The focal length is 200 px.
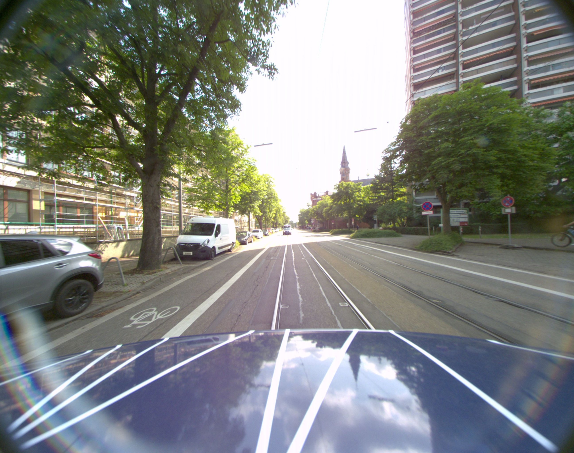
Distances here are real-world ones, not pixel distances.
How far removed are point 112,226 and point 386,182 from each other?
4040 cm

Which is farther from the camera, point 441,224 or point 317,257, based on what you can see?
point 441,224

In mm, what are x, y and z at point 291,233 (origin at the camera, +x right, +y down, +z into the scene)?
(604, 919, 41305)

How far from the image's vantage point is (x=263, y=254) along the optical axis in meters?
13.1

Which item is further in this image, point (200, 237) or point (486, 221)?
point (486, 221)

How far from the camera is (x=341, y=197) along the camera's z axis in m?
39.4

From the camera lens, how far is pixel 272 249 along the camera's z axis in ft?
51.9

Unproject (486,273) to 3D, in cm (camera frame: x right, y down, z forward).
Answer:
(691, 156, 703)

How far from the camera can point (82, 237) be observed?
57.8 feet

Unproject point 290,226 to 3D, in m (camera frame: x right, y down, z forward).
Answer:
(0.57, -0.53, 42.72)

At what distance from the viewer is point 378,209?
119ft

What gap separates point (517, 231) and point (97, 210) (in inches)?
1572

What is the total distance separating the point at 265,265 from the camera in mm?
9256

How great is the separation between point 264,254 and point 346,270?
6232 millimetres

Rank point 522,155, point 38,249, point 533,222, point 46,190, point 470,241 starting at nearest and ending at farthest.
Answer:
point 38,249 < point 522,155 < point 470,241 < point 46,190 < point 533,222

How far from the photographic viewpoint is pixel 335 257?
37.7 feet

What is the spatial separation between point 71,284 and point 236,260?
23.9 feet

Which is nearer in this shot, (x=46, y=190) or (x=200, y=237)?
(x=200, y=237)

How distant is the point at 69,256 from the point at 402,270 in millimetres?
9603

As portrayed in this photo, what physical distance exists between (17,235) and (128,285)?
49.2 ft

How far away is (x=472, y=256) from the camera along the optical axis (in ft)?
31.6

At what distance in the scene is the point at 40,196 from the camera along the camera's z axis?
48.5 feet

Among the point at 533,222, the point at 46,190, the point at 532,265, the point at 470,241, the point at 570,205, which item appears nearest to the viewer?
the point at 532,265
